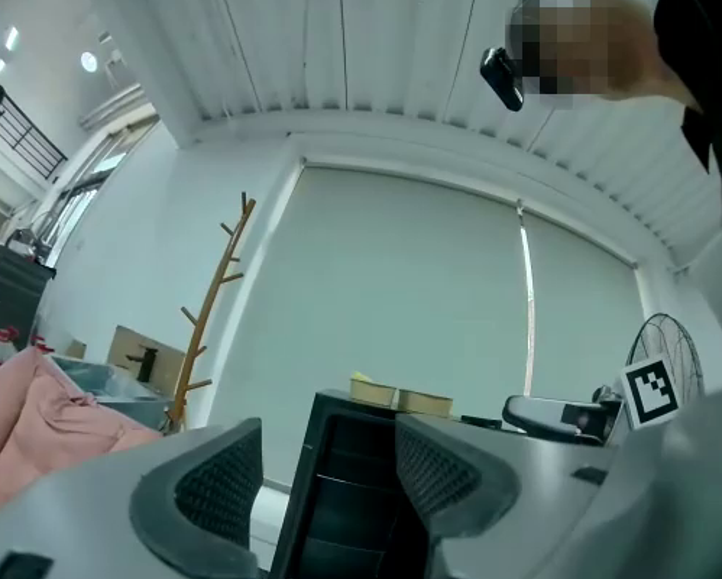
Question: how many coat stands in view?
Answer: One

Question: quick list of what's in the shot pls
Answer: Gripper fingers, blinds, coat stand, pink fabric, blue-grey bin, two small tubs, black drawer unit, wire fan, black-and-white marker, person's arm

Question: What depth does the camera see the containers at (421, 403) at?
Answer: ~0.44 m

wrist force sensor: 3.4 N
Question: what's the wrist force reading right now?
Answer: The wrist force sensor reads 3.4 N.

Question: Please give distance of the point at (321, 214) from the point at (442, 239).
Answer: ~0.79 m

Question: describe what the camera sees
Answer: A tilted wide-angle view past two dark gripper fingers shows a white-walled room with large pale blinds, a wooden coat stand, something pink and soft on the left, and a person's arm at the top right.

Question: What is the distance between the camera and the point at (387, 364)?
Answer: ~1.08 m

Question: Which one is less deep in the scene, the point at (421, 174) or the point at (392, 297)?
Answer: The point at (392, 297)

